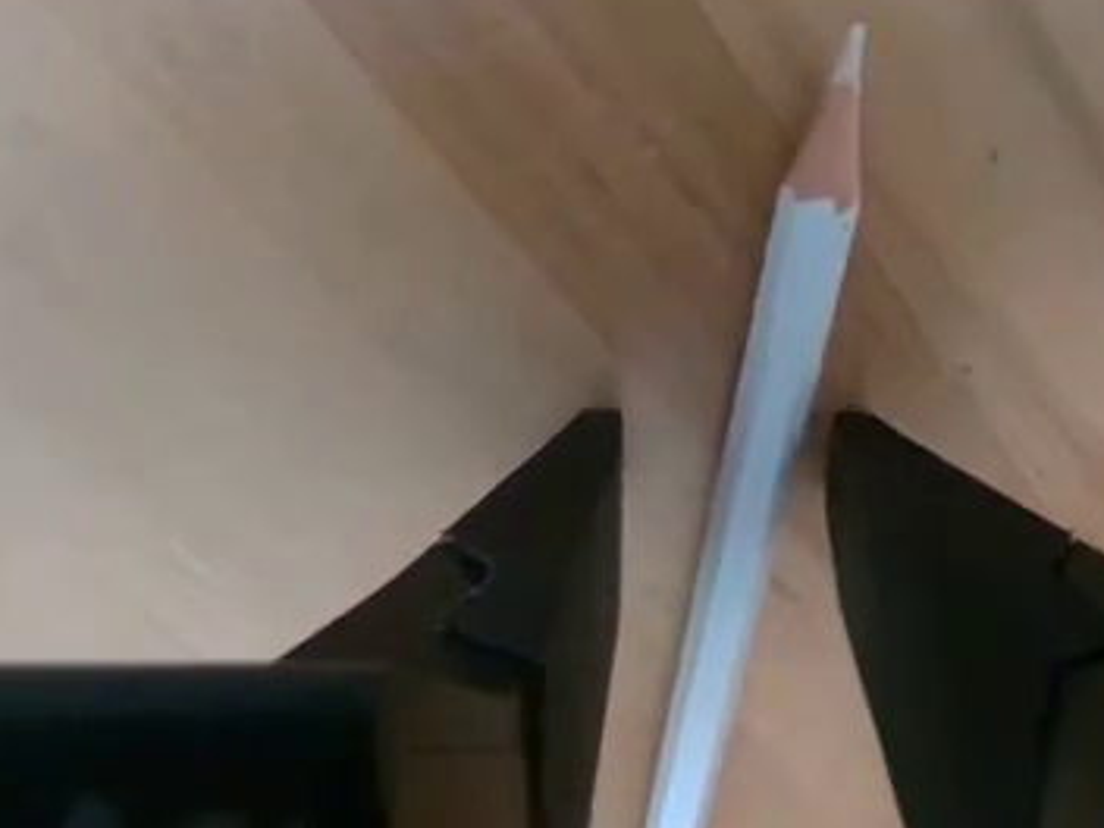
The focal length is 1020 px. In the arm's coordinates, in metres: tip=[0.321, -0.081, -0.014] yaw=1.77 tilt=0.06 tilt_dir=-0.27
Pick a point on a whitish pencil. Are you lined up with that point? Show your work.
Whitish pencil: pixel (773, 337)
Spot straight below the gripper: (736, 447)
Error right in the picture ≈ 0.002 m
Error up in the picture ≈ 0.019 m
Picture right, in the arm's axes = (cos(yaw), sin(yaw)) = (cos(1.77), sin(1.77)) = (-0.198, 0.980)
Picture up, in the arm's axes = (-sin(yaw), cos(yaw)) = (-0.980, -0.198)
Move = error right · picture right + error up · picture up = 0.002 · (-0.198, 0.980) + 0.019 · (-0.980, -0.198) = (-0.019, -0.002) m
Goal = tip + move = (0.321, -0.081) + (-0.019, -0.002) = (0.302, -0.083) m
Distance to move = √((-0.019)² + (-0.002)²) = 0.019 m
Lined up (within 0.02 m)? 0.019 < 0.02, so yes
